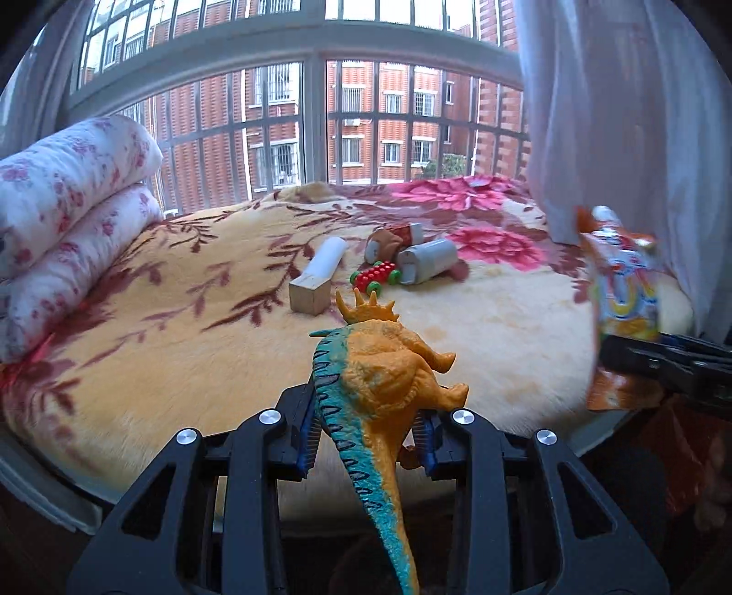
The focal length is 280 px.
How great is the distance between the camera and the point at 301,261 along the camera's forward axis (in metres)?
0.400

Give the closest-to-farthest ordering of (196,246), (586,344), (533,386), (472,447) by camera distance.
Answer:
(472,447) → (533,386) → (586,344) → (196,246)

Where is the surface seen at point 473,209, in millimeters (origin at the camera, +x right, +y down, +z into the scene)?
(257, -216, 630)

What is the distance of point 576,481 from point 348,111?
2.970ft

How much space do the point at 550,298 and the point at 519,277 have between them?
82 mm

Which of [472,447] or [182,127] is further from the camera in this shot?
[182,127]

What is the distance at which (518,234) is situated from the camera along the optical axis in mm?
529

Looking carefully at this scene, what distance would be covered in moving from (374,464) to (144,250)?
57.7 centimetres

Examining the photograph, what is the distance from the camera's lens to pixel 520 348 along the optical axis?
0.228m

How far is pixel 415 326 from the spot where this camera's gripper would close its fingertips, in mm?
146

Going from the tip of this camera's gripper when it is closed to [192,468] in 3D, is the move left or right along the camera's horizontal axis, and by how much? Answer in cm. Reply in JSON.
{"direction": "left", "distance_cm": 4.4}

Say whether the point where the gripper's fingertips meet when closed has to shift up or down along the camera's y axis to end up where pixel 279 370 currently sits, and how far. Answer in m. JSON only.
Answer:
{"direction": "down", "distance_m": 0.023}

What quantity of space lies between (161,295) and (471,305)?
1.365 feet

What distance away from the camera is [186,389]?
18.1cm

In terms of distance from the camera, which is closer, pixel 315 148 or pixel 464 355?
pixel 464 355

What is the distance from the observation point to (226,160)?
714mm

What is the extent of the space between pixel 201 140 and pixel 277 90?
0.906 ft

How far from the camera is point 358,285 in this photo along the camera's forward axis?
0.346 m

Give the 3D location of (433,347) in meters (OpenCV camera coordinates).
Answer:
(0.056, 0.042, 0.234)

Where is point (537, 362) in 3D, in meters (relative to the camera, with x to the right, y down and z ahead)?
(0.150, 0.056, 0.212)

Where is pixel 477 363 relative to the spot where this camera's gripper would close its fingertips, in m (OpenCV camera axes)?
(0.090, 0.019, 0.084)

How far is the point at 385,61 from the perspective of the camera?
559 mm

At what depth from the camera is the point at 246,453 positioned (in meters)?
0.061

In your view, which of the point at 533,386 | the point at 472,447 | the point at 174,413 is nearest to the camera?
the point at 472,447

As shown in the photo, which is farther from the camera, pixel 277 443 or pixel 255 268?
pixel 255 268

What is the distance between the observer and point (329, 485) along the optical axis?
149 mm

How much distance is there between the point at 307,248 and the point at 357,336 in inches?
14.13
